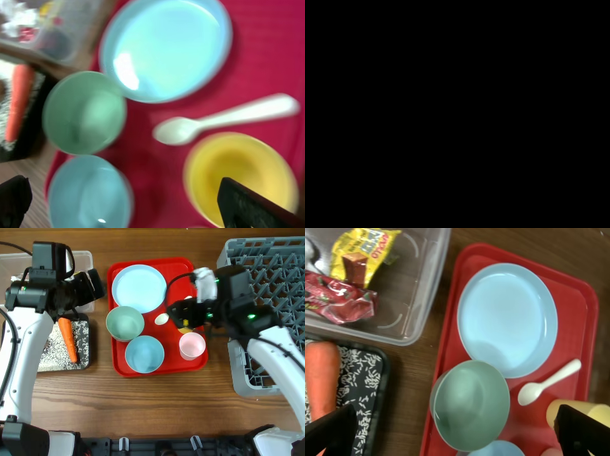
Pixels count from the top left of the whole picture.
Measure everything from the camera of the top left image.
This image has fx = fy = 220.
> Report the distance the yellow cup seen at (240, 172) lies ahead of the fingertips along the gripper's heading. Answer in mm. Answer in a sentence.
Looking down the gripper's axis, the fingertips are behind the yellow cup seen at (240, 172) by 113 mm.
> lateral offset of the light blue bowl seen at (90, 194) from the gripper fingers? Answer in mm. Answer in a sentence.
The lateral offset of the light blue bowl seen at (90, 194) from the gripper fingertips is 48 mm to the left.
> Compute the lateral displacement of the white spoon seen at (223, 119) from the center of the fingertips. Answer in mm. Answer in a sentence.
Measured sideways from the fingers, the position of the white spoon seen at (223, 119) is 121 mm to the right.
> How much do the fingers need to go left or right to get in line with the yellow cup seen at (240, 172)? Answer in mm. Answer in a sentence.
Centering the tool tip on the yellow cup seen at (240, 172) calls for a sideways translation of 129 mm to the right.
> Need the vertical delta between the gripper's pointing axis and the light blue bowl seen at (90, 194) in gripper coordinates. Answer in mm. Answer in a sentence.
Aligning the fingers with the light blue bowl seen at (90, 194), as seen in the wrist camera, takes a vertical move of 175 mm down.
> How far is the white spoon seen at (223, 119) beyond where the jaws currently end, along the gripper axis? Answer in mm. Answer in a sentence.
The gripper's remaining advance to be level with the white spoon seen at (223, 119) is 157 mm.
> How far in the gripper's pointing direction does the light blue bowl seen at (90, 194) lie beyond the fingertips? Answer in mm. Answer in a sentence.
Projected onto the approach axis, the distance from the fingertips to the light blue bowl seen at (90, 194) comes to 162 mm.
